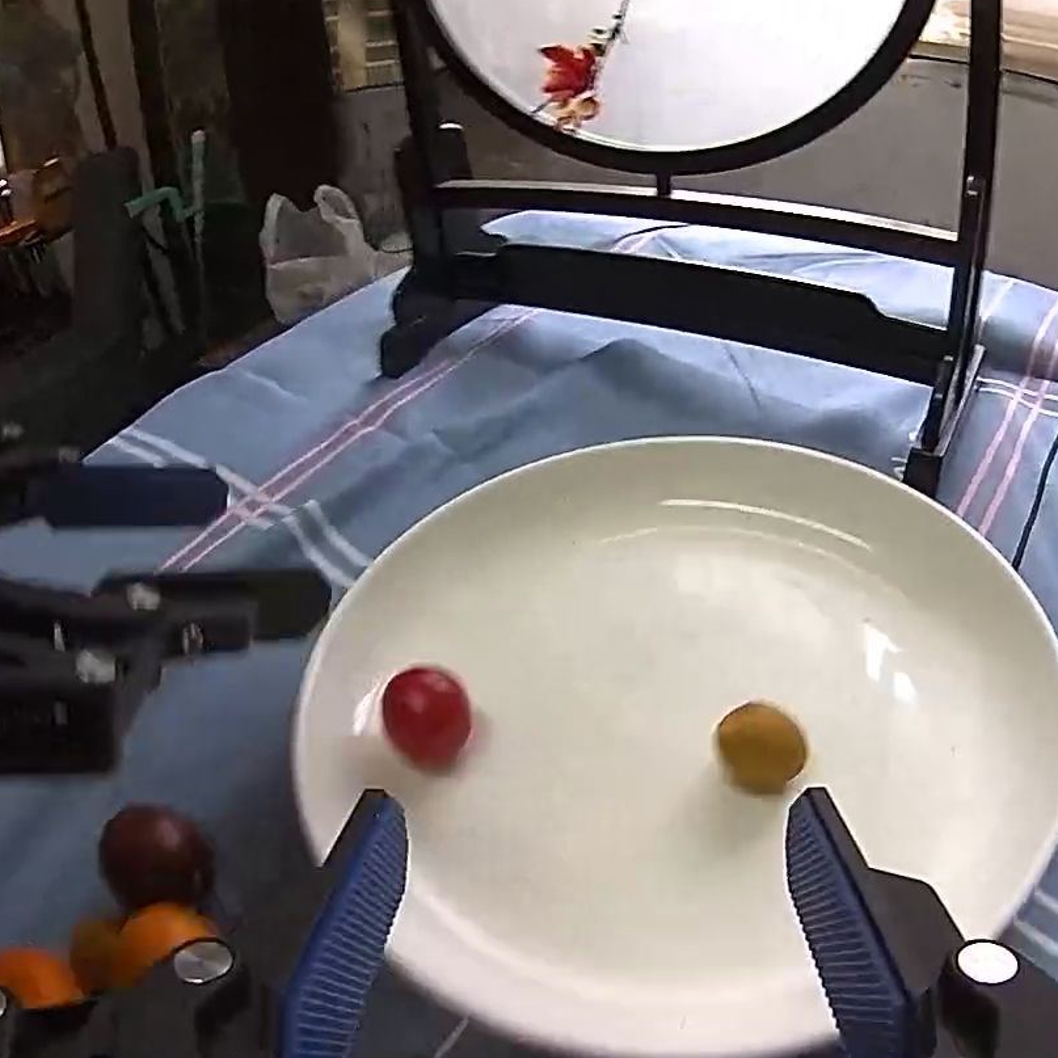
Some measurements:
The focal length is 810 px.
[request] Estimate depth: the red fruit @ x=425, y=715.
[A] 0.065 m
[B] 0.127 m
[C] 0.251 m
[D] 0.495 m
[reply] [C] 0.251 m
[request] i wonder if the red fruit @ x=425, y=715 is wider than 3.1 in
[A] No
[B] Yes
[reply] [A] No
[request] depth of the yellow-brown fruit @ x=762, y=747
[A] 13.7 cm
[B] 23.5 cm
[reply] [B] 23.5 cm
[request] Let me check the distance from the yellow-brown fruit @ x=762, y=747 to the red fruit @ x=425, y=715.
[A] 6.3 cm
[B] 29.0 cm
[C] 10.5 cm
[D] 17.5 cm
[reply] [C] 10.5 cm
